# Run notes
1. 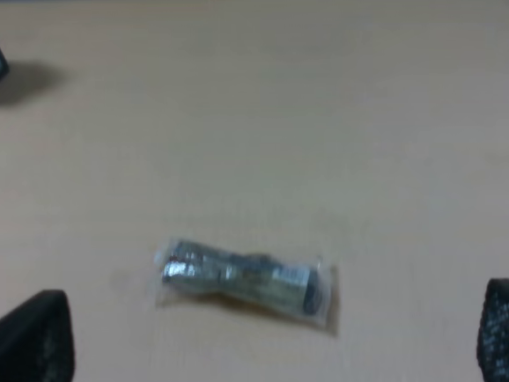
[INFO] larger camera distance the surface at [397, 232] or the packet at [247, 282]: surface at [397, 232]
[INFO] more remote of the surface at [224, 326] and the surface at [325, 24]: surface at [325, 24]
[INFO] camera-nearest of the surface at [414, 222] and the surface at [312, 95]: surface at [414, 222]
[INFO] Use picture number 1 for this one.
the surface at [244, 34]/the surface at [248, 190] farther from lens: surface at [244, 34]
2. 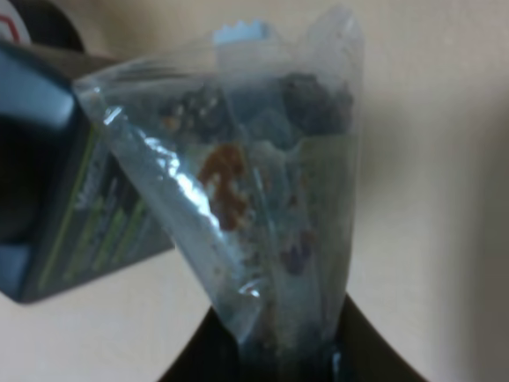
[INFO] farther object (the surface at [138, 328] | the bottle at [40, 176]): surface at [138, 328]
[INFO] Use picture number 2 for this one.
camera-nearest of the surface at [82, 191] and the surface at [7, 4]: surface at [82, 191]
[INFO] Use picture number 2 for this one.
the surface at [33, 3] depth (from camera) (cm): 21
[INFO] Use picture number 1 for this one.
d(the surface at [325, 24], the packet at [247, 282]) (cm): 36
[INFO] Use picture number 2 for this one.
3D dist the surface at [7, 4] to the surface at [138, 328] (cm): 14
